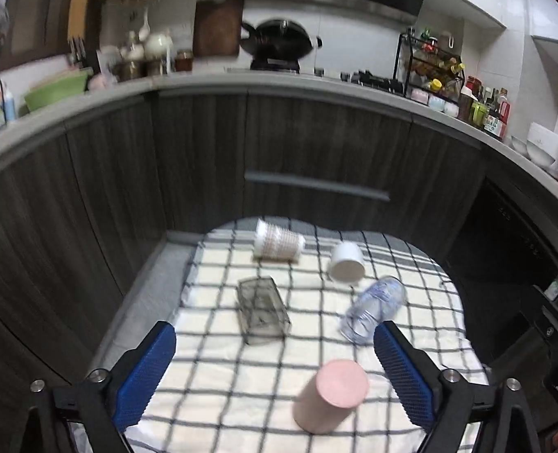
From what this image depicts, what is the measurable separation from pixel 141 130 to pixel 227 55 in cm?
71.4

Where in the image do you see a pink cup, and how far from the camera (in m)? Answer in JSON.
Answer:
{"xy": [329, 395], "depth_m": 0.198}

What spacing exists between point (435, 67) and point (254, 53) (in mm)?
893

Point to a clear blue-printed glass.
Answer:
[374,309]

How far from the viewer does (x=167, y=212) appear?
3.613 ft

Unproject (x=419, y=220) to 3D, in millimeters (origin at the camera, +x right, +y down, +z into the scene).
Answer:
(623, -39, 1003)

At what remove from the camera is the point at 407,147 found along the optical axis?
0.832 m

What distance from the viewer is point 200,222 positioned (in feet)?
3.666

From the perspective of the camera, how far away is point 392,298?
361mm

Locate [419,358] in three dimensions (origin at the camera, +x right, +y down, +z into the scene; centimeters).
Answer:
(5.3, 4.8, 7.4)

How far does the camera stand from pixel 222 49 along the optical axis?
1.113m

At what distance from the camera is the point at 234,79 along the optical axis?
29.17 inches

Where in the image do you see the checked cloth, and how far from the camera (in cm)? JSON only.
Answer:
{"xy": [229, 426], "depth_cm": 23.7}

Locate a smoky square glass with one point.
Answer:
[263,311]

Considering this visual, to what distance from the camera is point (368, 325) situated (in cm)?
33.0

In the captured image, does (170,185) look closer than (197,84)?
No

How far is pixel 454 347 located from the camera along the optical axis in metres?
0.349

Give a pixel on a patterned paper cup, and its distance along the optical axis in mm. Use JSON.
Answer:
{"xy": [278, 244], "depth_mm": 474}

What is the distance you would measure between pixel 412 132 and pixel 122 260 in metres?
1.157

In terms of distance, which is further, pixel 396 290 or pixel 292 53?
pixel 292 53

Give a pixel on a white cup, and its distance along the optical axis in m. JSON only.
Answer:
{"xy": [345, 262], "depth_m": 0.434}

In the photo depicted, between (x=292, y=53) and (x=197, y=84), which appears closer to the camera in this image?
(x=197, y=84)

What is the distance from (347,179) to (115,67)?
4.456 feet
